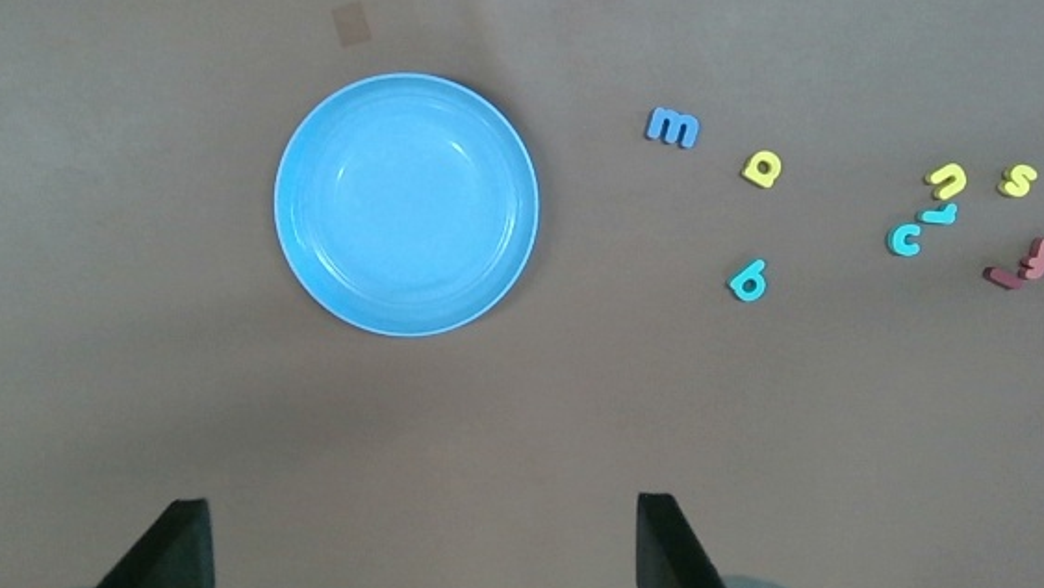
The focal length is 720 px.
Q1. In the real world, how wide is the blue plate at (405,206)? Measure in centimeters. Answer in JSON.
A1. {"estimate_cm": 19.9}

